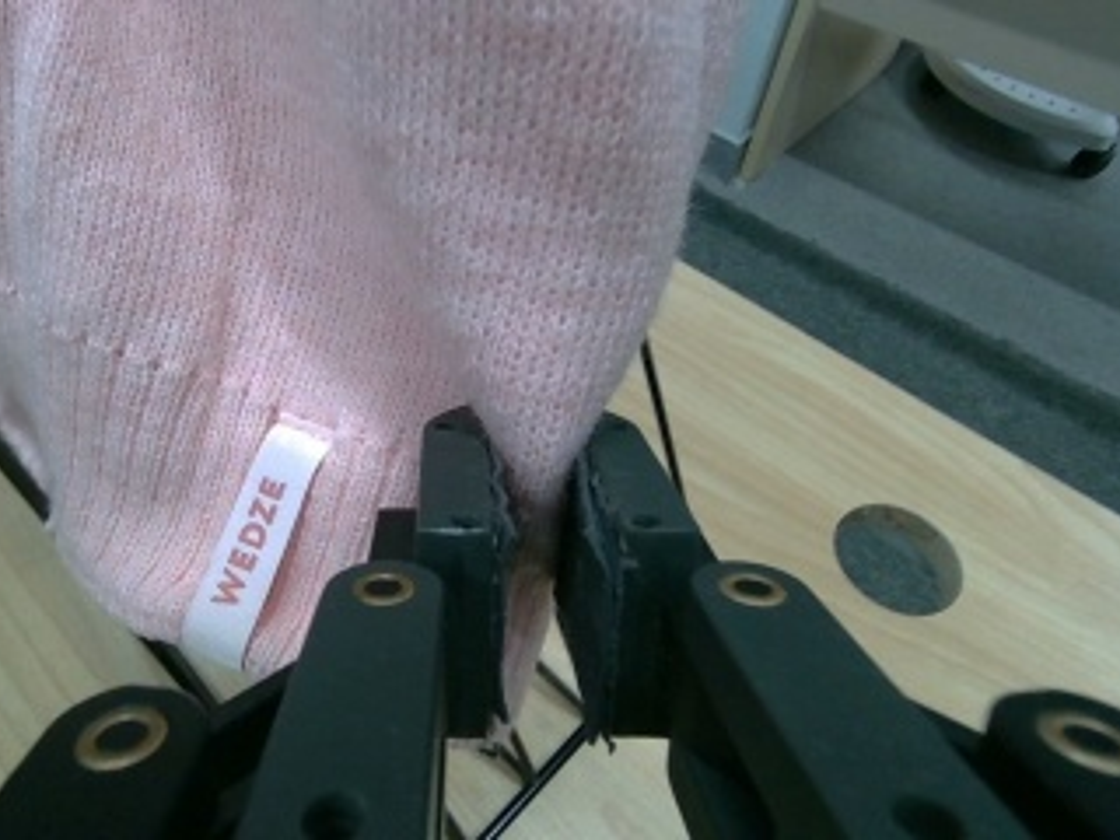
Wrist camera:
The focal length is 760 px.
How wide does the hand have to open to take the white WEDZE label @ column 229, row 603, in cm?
roughly 1.1 cm
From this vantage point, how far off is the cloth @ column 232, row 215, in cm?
roughly 11.8 cm
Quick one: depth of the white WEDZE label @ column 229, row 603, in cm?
roughly 13.9 cm
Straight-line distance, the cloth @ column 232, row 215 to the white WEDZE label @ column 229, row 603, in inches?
roughly 2.7 in
